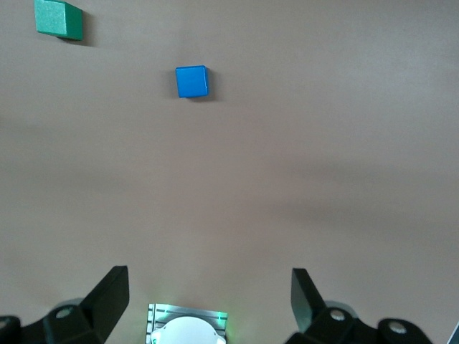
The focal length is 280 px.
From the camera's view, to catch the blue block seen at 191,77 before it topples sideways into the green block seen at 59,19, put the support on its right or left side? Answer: Left
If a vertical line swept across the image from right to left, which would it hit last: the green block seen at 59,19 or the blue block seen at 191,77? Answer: The green block
